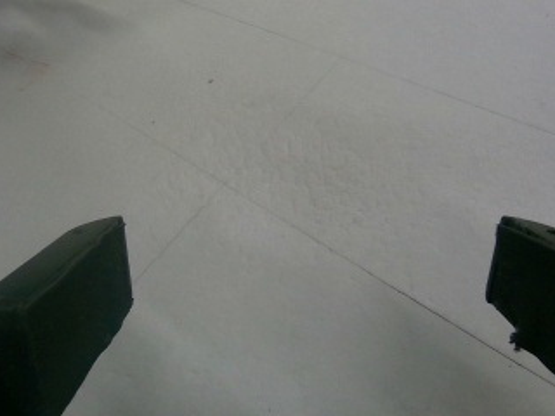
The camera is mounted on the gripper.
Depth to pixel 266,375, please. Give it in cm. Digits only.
12.9
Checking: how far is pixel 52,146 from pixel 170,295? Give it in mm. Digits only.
110
